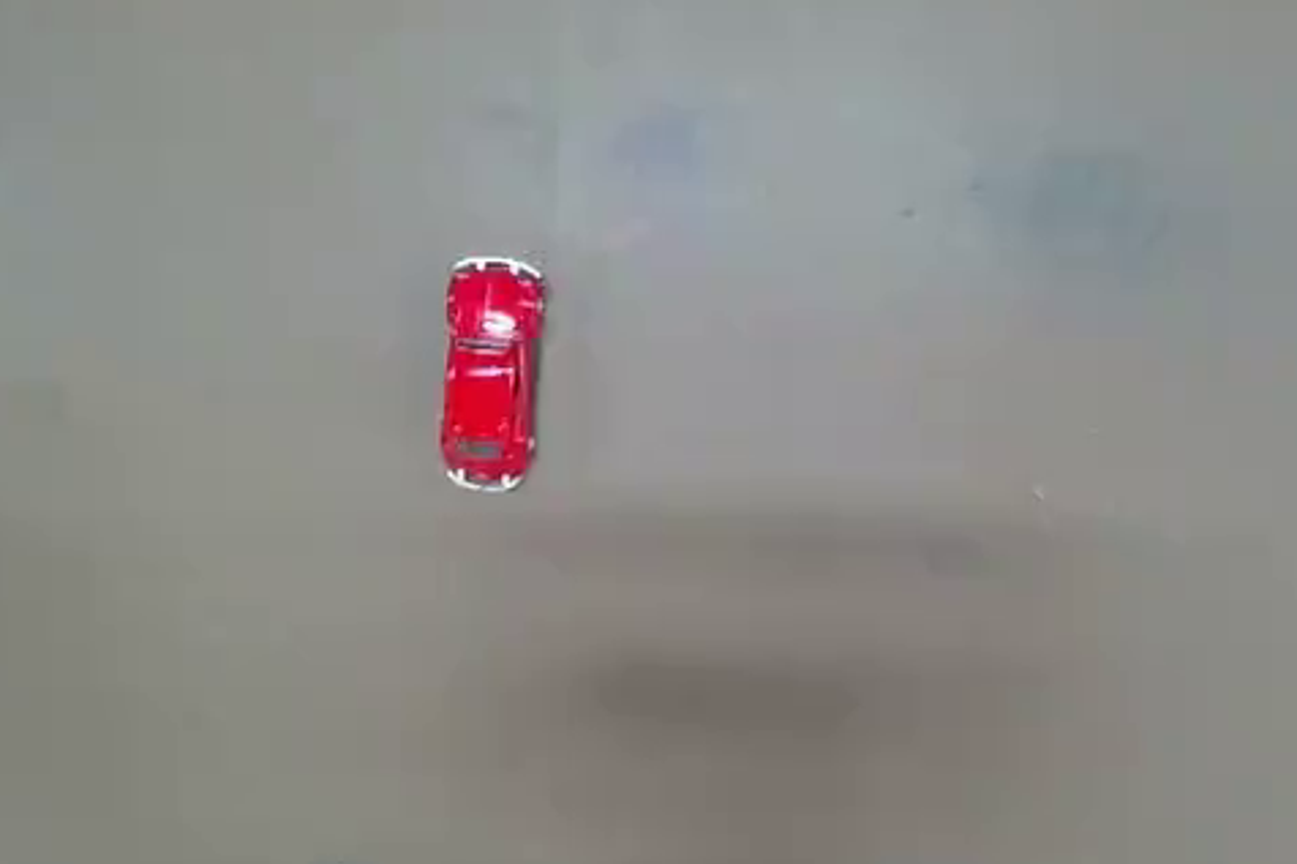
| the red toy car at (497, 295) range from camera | 20 inches. |
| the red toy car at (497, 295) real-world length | 5 inches. |
